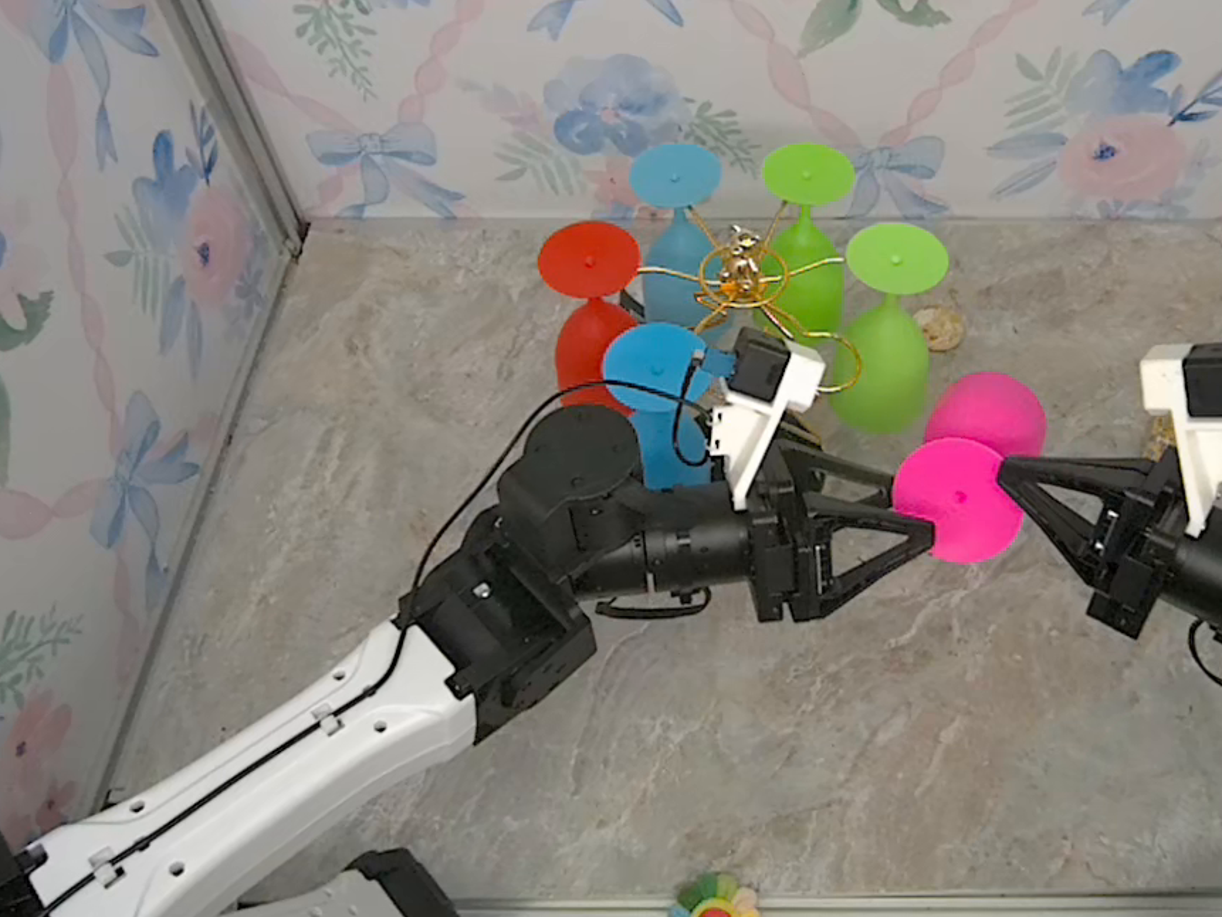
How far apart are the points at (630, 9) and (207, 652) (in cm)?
70.7
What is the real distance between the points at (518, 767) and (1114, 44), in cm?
89.0
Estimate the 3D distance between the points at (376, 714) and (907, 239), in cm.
49.7
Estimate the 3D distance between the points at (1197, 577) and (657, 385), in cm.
29.5
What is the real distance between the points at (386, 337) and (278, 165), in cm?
25.2
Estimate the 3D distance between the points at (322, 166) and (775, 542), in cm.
87.5
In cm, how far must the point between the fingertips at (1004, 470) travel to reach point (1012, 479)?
0.8
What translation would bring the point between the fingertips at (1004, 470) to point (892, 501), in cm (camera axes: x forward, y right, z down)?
3.0, -5.9, 2.2
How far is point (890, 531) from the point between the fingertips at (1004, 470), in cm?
7.9
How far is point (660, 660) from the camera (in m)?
0.911
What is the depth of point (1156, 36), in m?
1.075
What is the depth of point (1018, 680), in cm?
89.8
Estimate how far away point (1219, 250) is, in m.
1.218
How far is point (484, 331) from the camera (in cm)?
113.8
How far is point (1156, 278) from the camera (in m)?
1.190
